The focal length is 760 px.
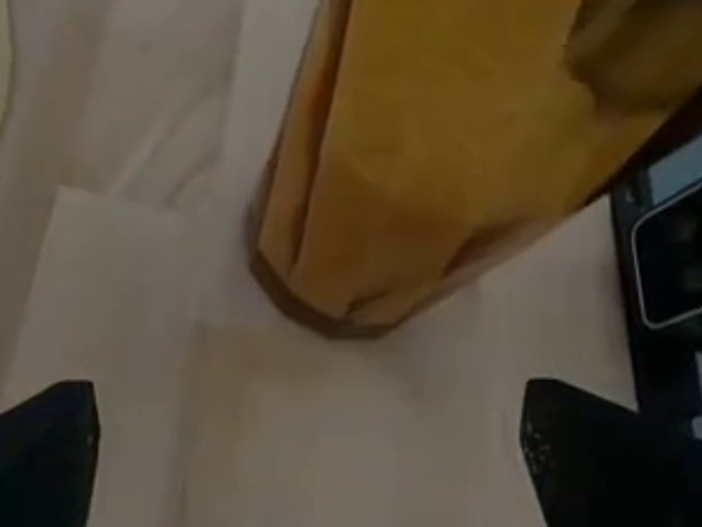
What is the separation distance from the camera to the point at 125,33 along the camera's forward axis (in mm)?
256

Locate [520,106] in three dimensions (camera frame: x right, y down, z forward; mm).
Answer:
(29, -27, 138)

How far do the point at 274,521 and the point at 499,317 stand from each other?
10.7cm

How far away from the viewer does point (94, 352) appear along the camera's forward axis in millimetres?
201

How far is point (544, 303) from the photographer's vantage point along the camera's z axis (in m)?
0.28

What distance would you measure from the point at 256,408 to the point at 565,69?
0.13 meters

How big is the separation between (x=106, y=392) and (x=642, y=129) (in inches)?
5.60

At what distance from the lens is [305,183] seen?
188 mm

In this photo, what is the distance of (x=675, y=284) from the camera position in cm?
25.4

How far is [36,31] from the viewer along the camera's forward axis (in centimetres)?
24.1

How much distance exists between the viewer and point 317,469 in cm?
21.3

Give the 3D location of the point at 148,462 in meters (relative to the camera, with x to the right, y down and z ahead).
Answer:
(-0.054, 0.053, 0.194)

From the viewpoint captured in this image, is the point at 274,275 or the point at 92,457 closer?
the point at 92,457

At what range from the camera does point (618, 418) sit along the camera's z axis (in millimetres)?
95

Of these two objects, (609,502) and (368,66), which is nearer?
(609,502)

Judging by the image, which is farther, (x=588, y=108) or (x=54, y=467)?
(x=588, y=108)

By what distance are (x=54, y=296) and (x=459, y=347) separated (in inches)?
5.03

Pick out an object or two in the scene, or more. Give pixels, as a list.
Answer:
- glass [436,139]
